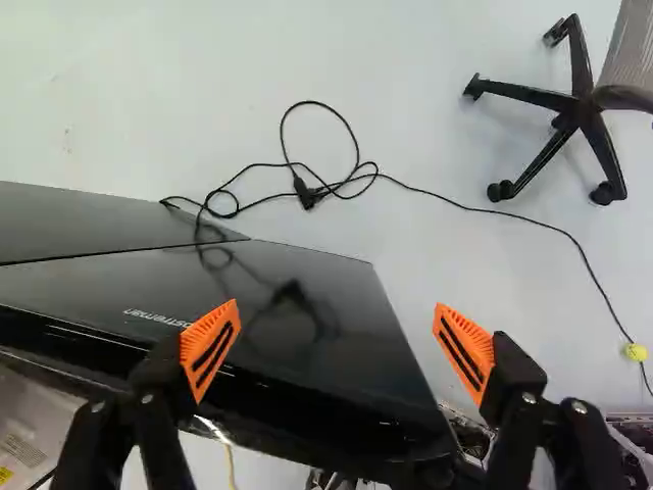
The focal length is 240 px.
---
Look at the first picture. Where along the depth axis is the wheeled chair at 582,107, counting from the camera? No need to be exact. ~697 millimetres
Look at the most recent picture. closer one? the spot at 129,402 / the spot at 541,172 The spot at 129,402
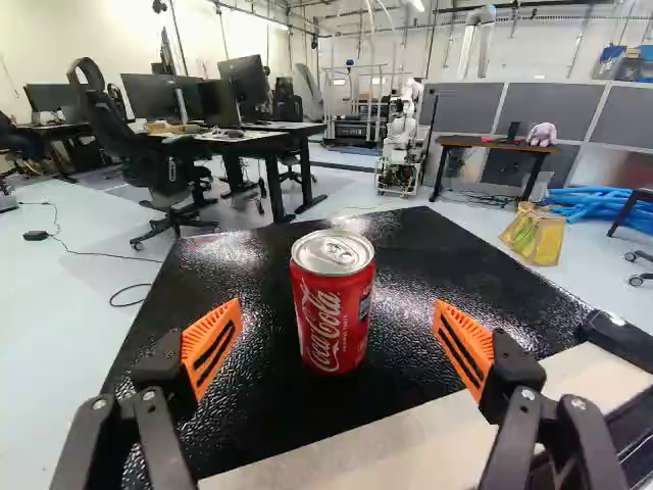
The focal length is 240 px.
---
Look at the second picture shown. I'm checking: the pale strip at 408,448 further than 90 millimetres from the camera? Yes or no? Yes
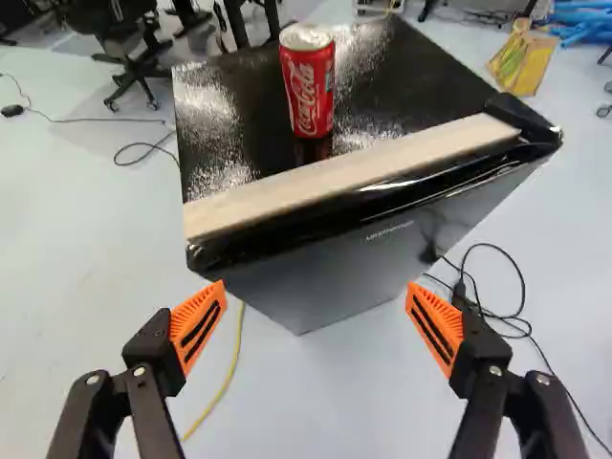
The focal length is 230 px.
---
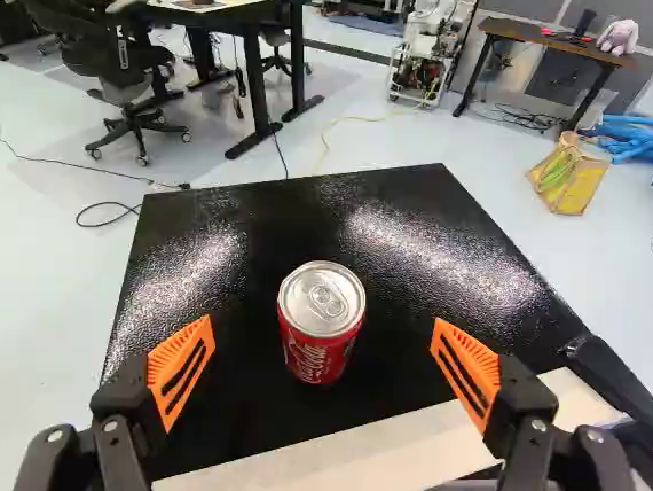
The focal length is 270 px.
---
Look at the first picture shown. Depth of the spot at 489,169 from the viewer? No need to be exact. ~888 millimetres
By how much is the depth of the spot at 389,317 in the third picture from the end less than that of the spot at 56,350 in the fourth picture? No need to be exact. 711 millimetres
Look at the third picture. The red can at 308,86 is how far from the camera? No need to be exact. ~250 millimetres
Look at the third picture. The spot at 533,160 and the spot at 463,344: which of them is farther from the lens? The spot at 533,160
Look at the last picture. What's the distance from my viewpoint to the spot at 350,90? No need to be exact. ~2839 millimetres
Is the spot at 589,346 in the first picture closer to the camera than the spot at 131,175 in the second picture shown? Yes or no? Yes
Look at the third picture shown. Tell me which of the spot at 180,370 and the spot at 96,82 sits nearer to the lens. The spot at 180,370
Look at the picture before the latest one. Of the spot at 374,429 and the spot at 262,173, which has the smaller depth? The spot at 262,173
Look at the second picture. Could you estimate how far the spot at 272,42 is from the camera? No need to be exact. ~5964 millimetres
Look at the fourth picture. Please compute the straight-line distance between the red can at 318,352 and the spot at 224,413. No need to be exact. ~110 millimetres
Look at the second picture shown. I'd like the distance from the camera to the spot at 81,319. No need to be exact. ~1271 millimetres
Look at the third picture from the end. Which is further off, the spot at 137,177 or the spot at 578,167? The spot at 578,167
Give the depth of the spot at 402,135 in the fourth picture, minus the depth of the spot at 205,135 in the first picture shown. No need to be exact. 1349 millimetres
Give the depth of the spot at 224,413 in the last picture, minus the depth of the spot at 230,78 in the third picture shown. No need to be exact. -184 millimetres
